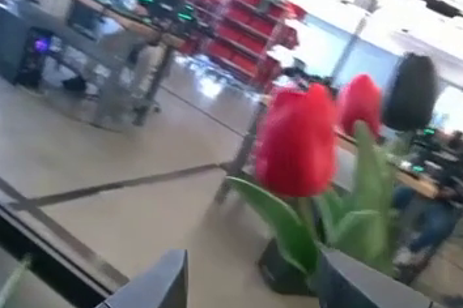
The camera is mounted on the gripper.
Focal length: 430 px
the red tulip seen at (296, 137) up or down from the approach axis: up
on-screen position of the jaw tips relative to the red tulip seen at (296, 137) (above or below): below
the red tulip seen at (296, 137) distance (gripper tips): 0.067 meters
